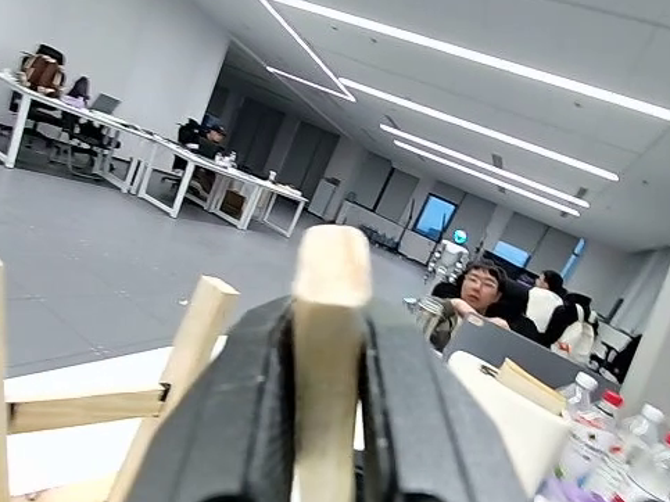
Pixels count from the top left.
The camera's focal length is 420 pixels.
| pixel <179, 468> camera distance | 6 centimeters |
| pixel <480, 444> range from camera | 6 centimeters |
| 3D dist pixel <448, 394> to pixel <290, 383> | 3 centimeters |
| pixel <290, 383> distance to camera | 8 centimeters |
